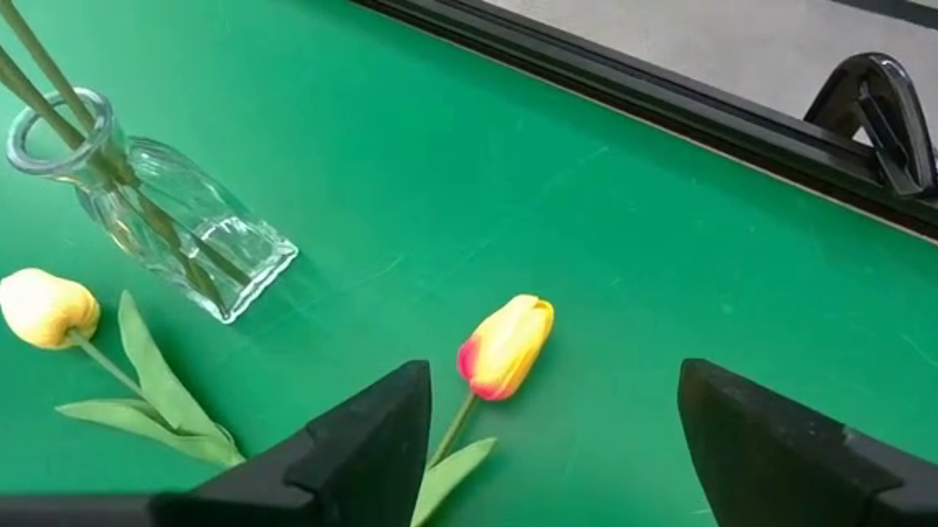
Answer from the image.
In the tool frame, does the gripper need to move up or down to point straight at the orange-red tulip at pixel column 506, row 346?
You'd move down.
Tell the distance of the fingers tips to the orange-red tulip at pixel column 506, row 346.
The gap is 119 millimetres.
